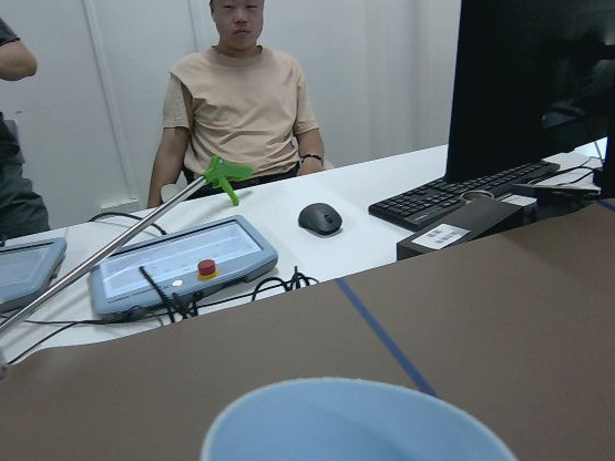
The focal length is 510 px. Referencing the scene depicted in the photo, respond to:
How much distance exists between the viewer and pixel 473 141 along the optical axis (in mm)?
758

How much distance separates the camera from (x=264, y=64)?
179.4 cm

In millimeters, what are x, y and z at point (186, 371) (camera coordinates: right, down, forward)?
(-117, 137, 495)

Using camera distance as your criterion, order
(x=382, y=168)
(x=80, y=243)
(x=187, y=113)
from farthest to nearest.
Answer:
(x=187, y=113) > (x=382, y=168) > (x=80, y=243)

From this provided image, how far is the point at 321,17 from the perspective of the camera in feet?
7.778

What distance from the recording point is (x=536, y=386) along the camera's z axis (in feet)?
1.421

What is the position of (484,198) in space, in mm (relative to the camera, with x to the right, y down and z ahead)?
(306, -55, 889)

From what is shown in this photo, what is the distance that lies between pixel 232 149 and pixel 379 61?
1.146 metres

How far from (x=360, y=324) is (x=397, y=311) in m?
0.045

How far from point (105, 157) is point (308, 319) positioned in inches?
79.15

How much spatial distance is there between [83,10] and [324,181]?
1.485 m

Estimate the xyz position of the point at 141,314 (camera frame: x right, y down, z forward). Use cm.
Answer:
(-25.2, 12.7, 76.9)

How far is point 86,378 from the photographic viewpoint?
0.499m

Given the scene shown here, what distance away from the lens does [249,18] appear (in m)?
1.706

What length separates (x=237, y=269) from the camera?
2.707ft

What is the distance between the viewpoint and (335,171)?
131.2 centimetres

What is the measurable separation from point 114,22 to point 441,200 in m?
1.743

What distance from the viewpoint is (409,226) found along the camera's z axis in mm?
961

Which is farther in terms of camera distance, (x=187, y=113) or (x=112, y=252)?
(x=187, y=113)

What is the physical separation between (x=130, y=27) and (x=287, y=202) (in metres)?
1.466

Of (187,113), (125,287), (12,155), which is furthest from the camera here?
(187,113)

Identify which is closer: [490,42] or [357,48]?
[490,42]

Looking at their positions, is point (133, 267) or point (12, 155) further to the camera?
point (12, 155)
